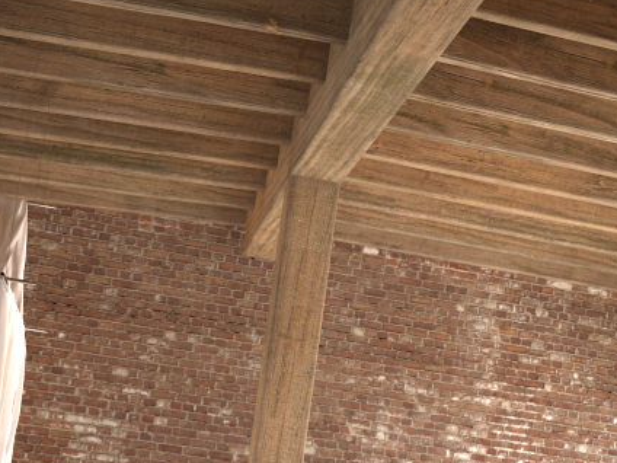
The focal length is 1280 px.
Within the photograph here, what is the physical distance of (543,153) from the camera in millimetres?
7626

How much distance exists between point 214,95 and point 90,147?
1885mm

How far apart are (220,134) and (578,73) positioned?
2.39 m

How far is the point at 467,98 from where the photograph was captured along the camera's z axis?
698 centimetres

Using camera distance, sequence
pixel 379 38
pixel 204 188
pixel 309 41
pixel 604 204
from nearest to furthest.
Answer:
pixel 379 38 → pixel 309 41 → pixel 604 204 → pixel 204 188

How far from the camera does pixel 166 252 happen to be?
10.2m

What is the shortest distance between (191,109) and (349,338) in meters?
2.97

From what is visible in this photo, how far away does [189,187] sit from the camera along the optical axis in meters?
9.65

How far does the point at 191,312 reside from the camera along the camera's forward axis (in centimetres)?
1010

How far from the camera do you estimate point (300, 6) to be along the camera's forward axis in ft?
20.6

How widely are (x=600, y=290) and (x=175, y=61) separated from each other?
5.14 metres

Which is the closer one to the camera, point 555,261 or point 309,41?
point 309,41

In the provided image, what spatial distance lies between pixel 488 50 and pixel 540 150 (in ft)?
4.49

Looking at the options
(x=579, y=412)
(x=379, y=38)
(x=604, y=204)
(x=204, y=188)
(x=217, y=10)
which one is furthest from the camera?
(x=579, y=412)

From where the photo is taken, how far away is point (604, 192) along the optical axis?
828 cm

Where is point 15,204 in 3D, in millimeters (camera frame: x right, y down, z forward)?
(-1589, -126, 7316)

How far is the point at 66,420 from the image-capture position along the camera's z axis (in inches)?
385

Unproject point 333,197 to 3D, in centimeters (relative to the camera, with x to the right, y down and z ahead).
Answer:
(15, -19, 773)

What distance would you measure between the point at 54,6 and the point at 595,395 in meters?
5.78

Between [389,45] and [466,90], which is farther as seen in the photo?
[466,90]

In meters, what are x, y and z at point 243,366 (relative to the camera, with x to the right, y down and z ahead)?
(-0.51, 1.04, 10.08)

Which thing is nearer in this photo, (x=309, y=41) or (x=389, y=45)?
(x=389, y=45)

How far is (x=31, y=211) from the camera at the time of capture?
10062mm
